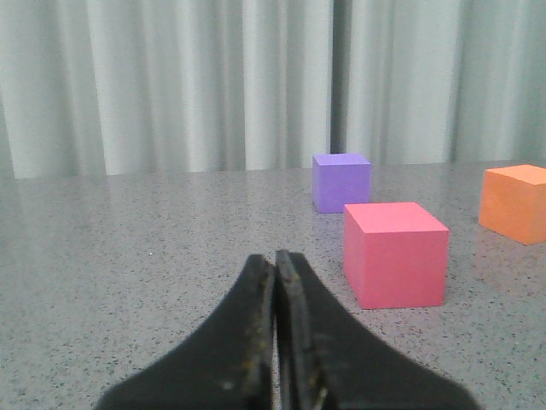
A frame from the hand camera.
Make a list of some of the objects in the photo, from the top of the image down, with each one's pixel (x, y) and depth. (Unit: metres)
purple cube: [339, 179], 0.496 m
orange cube: [513, 207], 0.420 m
pink cube: [395, 254], 0.297 m

